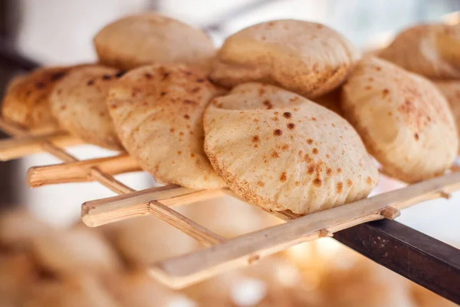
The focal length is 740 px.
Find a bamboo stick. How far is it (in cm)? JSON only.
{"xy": [139, 203], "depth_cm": 68.2}
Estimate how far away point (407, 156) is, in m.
0.804
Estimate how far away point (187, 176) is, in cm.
73.6
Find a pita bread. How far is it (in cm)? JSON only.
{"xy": [285, 150], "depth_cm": 69.6}
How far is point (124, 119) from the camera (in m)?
0.780
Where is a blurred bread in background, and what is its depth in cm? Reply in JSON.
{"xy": [152, 42], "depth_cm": 91.4}
